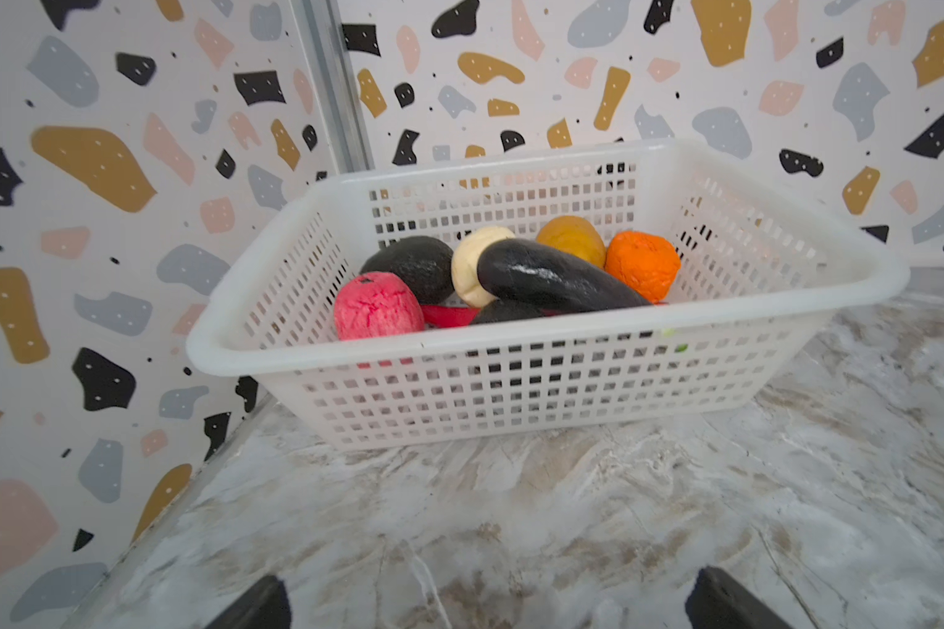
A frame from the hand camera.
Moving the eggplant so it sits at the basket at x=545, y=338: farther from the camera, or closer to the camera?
Closer.
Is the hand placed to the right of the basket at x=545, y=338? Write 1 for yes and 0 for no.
0
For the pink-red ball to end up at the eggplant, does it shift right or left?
Right.
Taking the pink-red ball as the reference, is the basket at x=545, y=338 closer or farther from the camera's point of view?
Closer.
